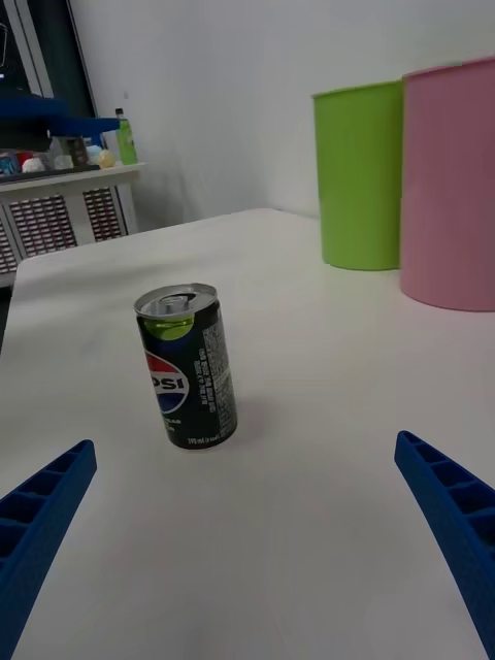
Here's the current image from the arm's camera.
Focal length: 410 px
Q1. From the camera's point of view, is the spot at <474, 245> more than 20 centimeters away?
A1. Yes.

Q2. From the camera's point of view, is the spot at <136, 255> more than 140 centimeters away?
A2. No.

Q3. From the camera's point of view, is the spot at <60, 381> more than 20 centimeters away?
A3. Yes.

